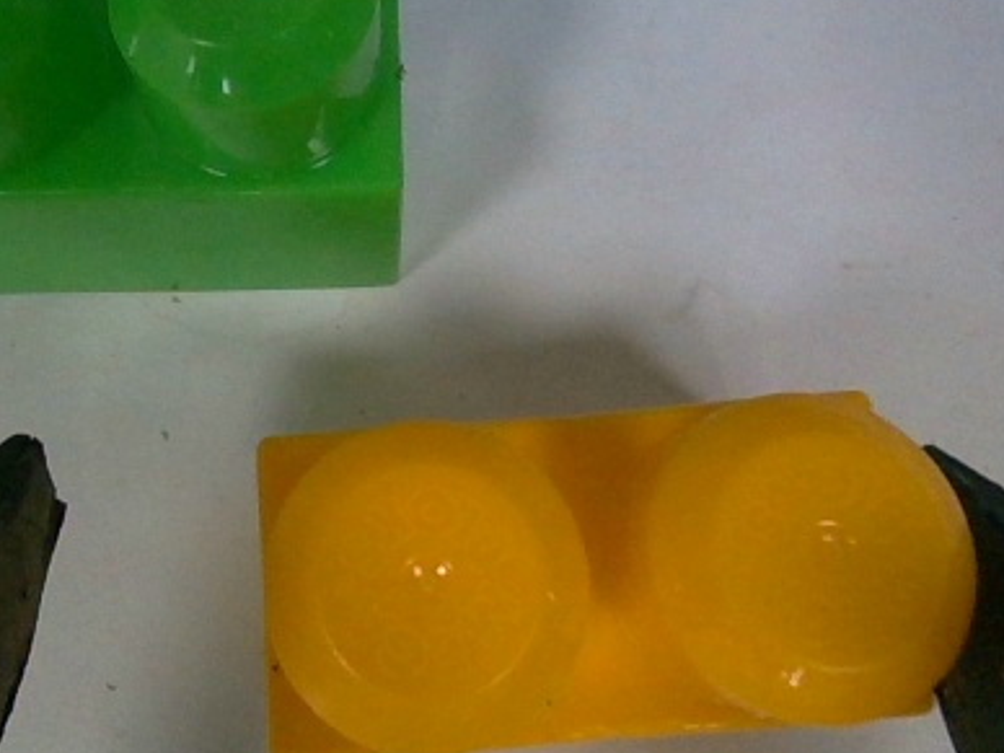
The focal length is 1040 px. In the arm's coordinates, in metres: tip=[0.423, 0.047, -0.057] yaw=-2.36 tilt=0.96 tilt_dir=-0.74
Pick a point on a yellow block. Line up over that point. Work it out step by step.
Yellow block: at (614, 567)
Where the gripper would land: (467, 473)
Offset right in the image: about 0.013 m
Offset up in the image: about -0.009 m
Image right, in the arm's axes = (cos(yaw), sin(yaw)) = (cos(-2.36), sin(-2.36)) = (-0.710, -0.704)
Image up, in the arm's axes = (-sin(yaw), cos(yaw)) = (0.704, -0.710)
Move = offset right * image right + offset up * image up = 0.013 * (-0.710, -0.704) + (-0.009) * (0.704, -0.710) = (-0.016, -0.003) m
Target = tip + move = (0.423, 0.047) + (-0.016, -0.003) = (0.407, 0.044) m
Distance to move = sqrt((-0.016)^2 + (-0.003)^2) = 0.016 m
Lined up to begin with (within 0.02 m)? 0.016 < 0.02, so yes
